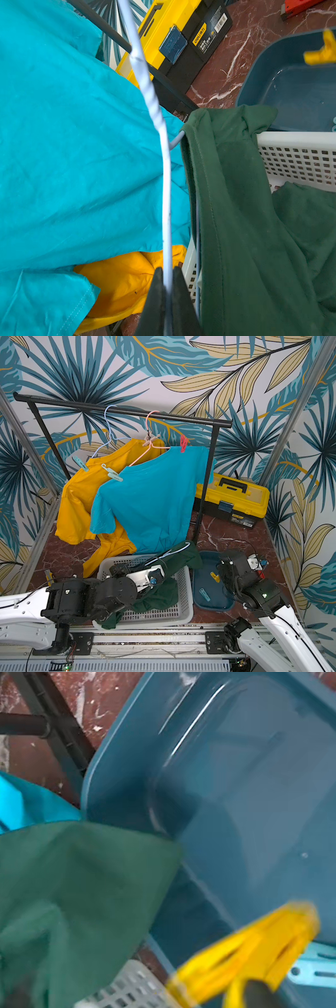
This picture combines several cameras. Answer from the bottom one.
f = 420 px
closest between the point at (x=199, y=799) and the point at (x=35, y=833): the point at (x=35, y=833)
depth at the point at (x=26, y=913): 239 mm
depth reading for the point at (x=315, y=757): 256 mm
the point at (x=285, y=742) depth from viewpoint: 263 mm
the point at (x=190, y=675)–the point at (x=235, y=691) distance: 36 mm
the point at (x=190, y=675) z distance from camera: 252 mm
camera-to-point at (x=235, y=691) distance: 271 mm
